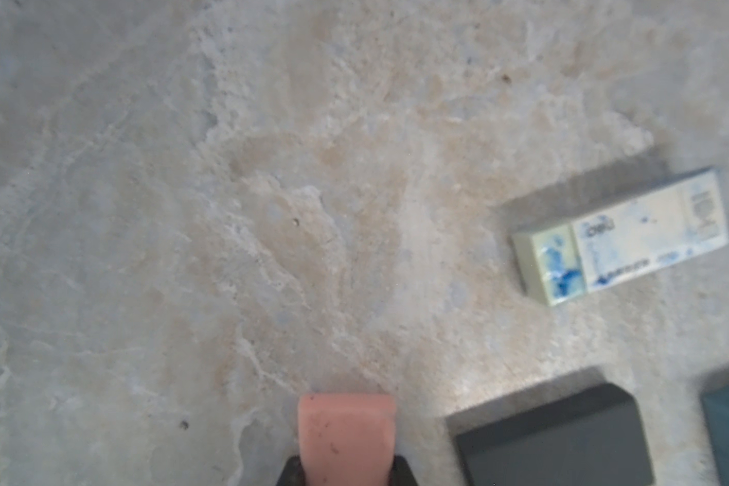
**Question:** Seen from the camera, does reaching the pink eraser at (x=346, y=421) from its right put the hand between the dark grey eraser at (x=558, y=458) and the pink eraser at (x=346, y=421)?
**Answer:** Yes

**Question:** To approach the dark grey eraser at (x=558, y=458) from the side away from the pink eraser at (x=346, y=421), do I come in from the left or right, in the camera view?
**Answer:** Right

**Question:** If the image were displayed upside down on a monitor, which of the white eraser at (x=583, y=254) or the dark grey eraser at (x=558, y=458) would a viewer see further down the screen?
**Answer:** The white eraser

